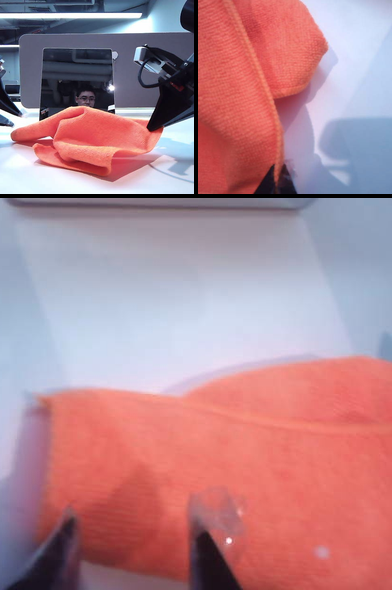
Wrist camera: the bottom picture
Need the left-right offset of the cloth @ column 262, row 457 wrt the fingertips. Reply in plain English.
Roughly 41 mm to the right for the cloth @ column 262, row 457.

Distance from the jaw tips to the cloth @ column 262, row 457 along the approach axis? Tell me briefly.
Approximately 60 mm.

